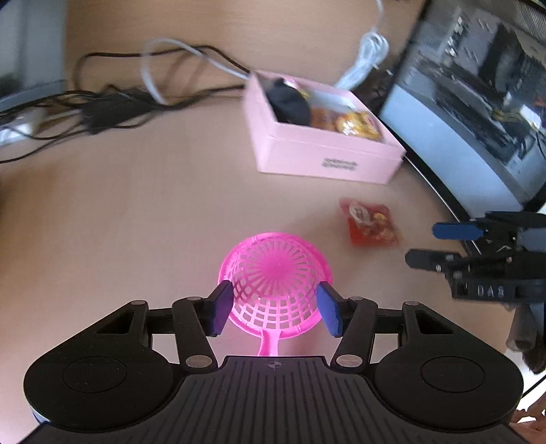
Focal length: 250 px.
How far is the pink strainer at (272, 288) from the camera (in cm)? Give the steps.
Real size ~ 6.9 cm
Edge pixels: (231, 320), (320, 252)
Size in pixels = sqrt((320 - 231)**2 + (320 - 252)**2) = 112 px
Distance = focal length * real size / size in pixels = 250 * 6.9 / 112 = 15.4 cm
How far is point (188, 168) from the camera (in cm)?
26.9
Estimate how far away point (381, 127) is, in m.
0.357
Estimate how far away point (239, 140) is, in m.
0.330
